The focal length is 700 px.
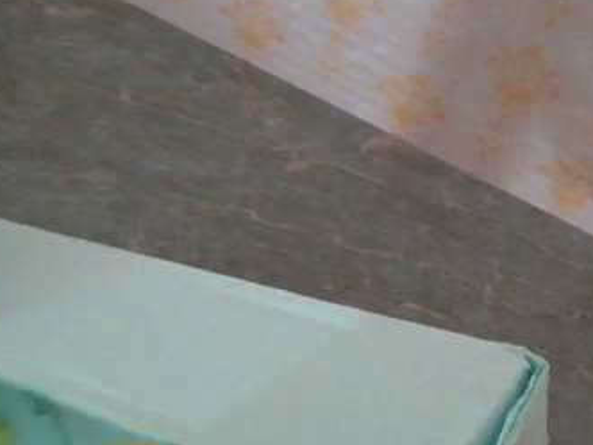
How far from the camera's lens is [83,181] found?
47.6 centimetres

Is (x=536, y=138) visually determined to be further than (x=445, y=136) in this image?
No

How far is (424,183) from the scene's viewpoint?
53.5 centimetres

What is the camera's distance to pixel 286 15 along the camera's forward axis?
1.805ft

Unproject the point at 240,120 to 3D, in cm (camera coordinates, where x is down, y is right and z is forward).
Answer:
(-7.8, -4.1, 54.3)

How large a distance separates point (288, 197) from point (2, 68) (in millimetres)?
229

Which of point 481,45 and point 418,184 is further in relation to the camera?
point 418,184

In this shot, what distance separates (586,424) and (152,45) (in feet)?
1.43

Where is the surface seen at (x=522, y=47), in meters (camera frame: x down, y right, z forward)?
(-0.122, 0.158, 0.469)

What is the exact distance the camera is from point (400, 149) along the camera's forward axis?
1.828 feet

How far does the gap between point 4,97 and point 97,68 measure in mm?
71

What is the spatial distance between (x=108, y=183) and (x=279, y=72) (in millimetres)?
183

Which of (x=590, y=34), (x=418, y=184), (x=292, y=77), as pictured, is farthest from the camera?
(x=292, y=77)

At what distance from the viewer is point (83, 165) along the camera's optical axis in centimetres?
48.6

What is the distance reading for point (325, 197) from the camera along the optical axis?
507mm

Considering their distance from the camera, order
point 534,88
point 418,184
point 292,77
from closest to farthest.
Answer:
point 534,88 → point 418,184 → point 292,77

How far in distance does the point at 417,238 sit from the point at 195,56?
24.2 cm

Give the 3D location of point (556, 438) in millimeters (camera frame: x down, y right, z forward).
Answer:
(131, 157, 405)

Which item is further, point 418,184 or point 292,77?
point 292,77

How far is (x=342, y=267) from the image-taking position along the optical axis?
0.47 m

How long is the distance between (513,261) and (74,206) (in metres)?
0.30

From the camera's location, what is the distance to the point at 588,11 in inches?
17.02

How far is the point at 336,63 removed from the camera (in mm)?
554
